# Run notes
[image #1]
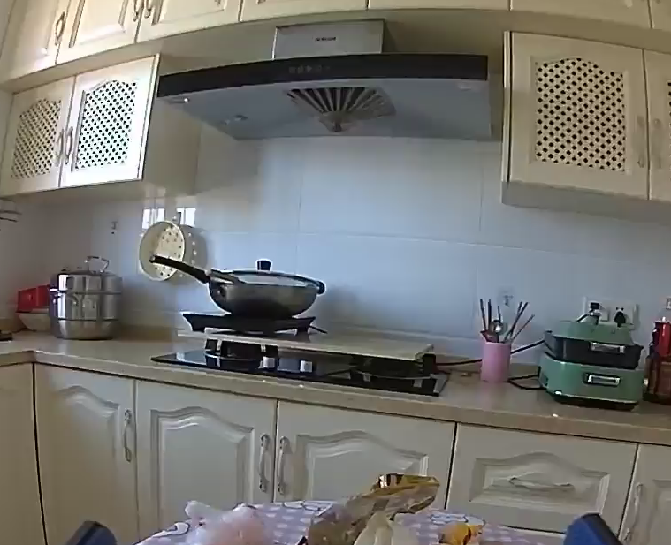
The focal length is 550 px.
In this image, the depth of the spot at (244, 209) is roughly 1.9 metres.
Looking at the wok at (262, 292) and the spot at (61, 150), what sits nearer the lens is the wok at (262, 292).
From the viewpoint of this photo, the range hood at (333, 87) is 1.4 metres away.
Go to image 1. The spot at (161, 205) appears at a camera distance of 2.0 metres.
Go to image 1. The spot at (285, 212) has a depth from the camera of 1.8 metres.
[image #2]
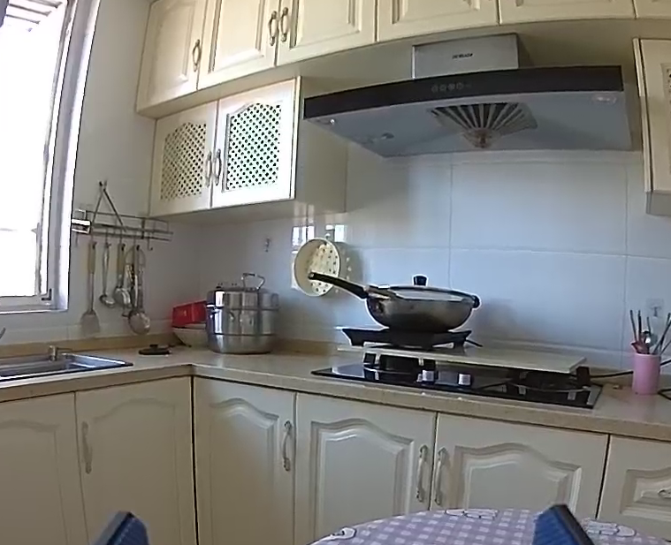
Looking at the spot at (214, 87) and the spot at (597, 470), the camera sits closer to the spot at (597, 470).
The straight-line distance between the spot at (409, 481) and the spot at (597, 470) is 0.5 metres.
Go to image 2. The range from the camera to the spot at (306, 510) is 1.4 metres.
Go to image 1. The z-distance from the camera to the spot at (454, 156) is 1.7 metres.
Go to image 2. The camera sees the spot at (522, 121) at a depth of 1.4 metres.
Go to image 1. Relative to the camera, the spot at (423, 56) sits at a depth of 1.2 metres.
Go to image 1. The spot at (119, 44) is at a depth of 1.6 metres.
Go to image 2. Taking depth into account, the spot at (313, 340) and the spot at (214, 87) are 1.0 metres apart.
